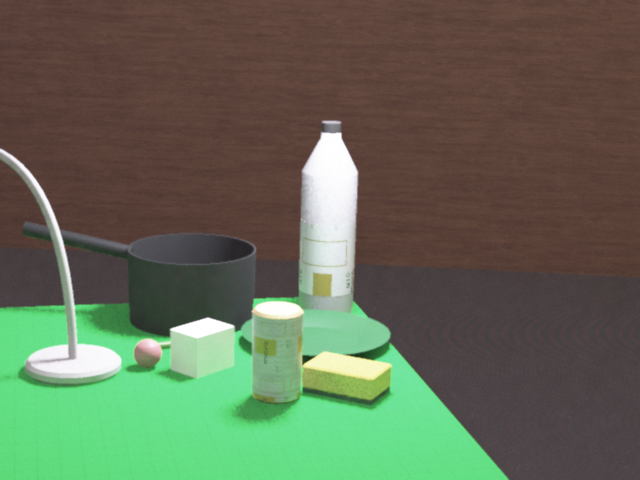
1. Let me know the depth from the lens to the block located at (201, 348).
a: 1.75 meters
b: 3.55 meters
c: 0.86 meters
a
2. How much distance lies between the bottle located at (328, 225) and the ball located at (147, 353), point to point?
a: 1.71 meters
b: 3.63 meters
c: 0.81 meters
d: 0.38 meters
d
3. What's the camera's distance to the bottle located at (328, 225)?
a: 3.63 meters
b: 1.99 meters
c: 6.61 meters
b
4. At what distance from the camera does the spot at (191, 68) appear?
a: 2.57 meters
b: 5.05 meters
b
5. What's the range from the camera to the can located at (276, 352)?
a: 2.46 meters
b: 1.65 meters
b
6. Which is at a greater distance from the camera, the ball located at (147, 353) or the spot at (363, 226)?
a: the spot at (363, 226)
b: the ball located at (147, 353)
a
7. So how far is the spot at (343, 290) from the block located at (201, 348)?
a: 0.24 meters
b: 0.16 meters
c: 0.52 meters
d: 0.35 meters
d
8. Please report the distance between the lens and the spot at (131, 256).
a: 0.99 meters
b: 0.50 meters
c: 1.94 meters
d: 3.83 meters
c
